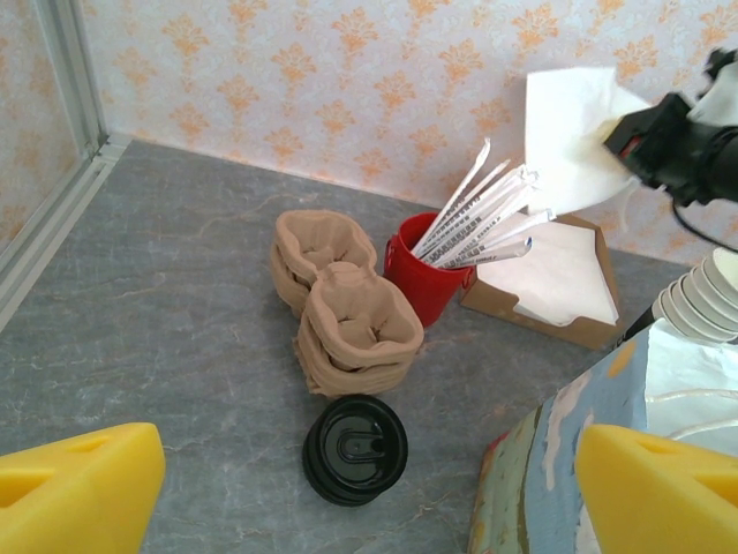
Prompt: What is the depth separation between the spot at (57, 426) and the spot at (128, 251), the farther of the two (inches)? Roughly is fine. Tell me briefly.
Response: By about 5 inches.

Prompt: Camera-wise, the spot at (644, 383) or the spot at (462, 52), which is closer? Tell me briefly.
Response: It looks like the spot at (644, 383) is nearer.

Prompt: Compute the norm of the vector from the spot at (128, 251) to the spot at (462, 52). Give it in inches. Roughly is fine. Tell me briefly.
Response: Roughly 19 inches in a straight line.

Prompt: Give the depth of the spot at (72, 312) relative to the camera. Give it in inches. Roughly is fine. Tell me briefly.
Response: The camera is 19 inches from the spot at (72, 312).

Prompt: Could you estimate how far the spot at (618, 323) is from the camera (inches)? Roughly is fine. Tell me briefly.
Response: 24 inches from the camera.

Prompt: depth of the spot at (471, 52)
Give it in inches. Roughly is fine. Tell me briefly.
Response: About 23 inches from the camera.

